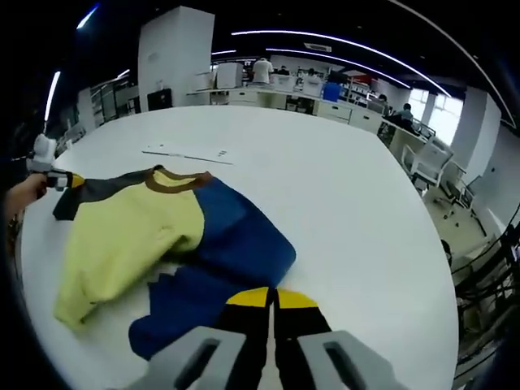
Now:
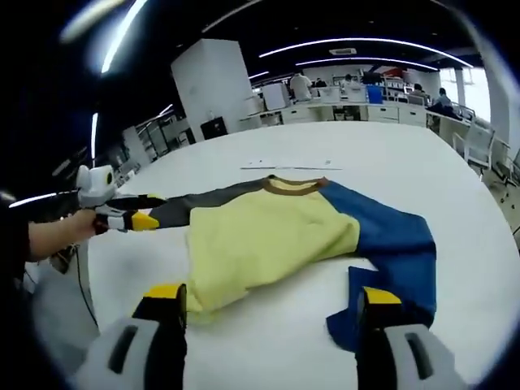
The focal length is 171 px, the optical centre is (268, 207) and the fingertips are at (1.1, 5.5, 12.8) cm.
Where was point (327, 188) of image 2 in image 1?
[205, 186]
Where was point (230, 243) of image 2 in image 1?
[95, 244]
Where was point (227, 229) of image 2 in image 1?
[96, 227]
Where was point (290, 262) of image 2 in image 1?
[130, 271]
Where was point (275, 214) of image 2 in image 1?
[139, 214]
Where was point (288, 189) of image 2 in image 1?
[165, 185]
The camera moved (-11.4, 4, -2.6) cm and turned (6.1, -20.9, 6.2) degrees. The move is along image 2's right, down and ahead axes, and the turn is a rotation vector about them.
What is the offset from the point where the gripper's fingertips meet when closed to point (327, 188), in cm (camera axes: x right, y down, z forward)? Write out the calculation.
Match in image 1: (205, 186)
Lens distortion: too large to triangulate
Depth by eye ~ 29.5 cm
Right of the camera ~ 10.5 cm
Down from the camera ~ -3.5 cm
Offset = (right, down, depth) - fingertips = (10.5, -3.5, 29.5) - (1.1, 5.5, 12.8) = (9.4, -9.0, 16.7) cm
Is that point where the fingertips would close? no
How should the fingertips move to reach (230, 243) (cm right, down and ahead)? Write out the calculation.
Match in image 1: (95, 244)
Lens distortion: too large to triangulate
Depth by eye ~ 24.2 cm
Right of the camera ~ -5.6 cm
Down from the camera ~ 5.2 cm
Offset = (right, down, depth) - fingertips = (-5.6, 5.2, 24.2) - (1.1, 5.5, 12.8) = (-6.7, -0.3, 11.4) cm
Is that point where the fingertips would close? no
